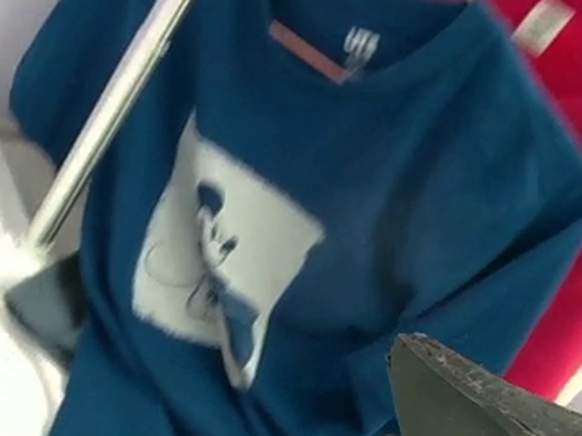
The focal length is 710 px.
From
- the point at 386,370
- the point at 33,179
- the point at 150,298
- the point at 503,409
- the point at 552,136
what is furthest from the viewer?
the point at 33,179

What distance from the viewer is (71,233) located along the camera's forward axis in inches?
25.16

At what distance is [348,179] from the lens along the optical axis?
0.53 m

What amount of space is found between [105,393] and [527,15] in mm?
416

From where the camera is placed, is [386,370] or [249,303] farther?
[249,303]

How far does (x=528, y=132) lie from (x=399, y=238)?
0.11 m

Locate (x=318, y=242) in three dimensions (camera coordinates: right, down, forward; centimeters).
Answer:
(2.0, 2.0, 55.0)

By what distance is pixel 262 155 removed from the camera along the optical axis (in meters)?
0.55

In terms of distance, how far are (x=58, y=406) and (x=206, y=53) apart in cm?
29.1

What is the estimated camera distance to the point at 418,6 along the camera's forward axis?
0.49m

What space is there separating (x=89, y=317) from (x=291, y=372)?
17.1cm

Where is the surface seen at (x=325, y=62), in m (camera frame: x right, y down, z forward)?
(0.023, -0.112, 0.528)

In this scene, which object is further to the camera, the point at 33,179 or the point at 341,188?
the point at 33,179

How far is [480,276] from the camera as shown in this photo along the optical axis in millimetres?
504

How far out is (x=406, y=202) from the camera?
513mm

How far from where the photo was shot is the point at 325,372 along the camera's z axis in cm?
55.7

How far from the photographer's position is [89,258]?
0.57 metres

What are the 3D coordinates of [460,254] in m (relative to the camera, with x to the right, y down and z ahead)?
(0.115, 0.026, 0.497)

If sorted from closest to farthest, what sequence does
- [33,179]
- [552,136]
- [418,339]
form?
[418,339] → [552,136] → [33,179]

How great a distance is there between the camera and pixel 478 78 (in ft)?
1.58

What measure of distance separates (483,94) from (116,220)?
290mm

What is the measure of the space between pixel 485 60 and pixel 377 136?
0.279ft

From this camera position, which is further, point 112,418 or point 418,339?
point 112,418
